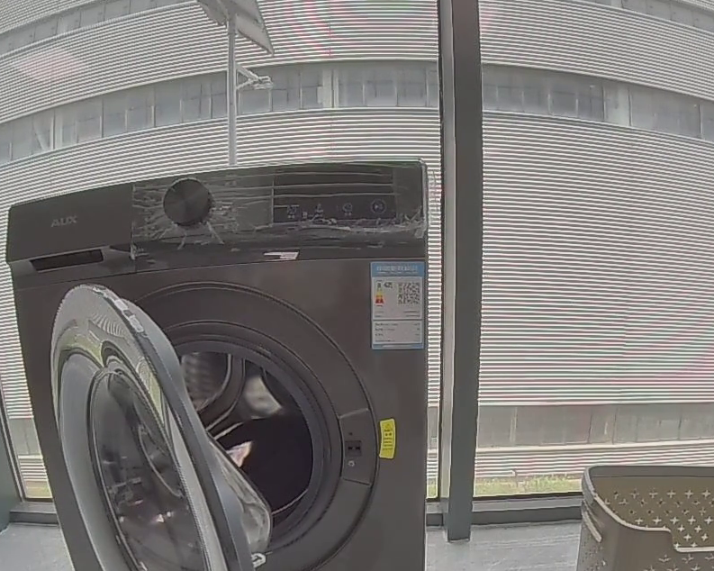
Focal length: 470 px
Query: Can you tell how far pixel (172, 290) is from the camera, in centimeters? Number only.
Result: 59.8
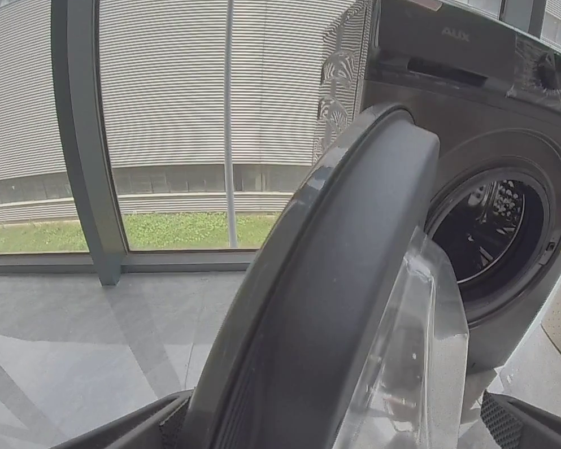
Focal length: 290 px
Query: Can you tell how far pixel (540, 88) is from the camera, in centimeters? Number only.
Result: 31.4
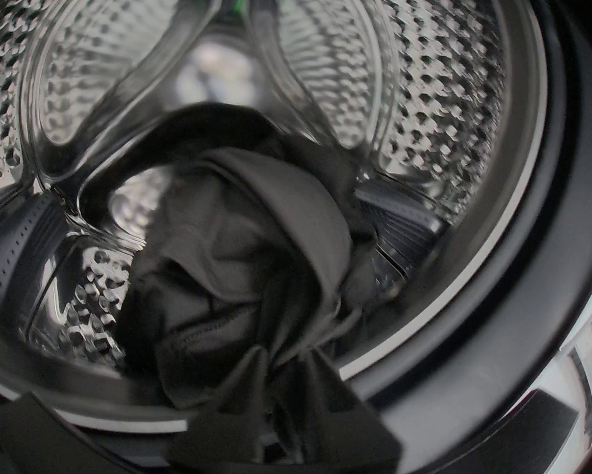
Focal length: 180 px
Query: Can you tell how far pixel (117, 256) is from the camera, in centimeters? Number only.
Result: 17.7
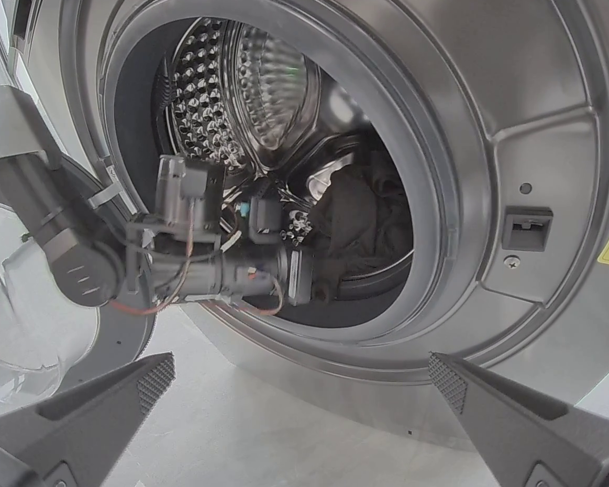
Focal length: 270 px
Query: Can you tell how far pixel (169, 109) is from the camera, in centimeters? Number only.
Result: 24.6
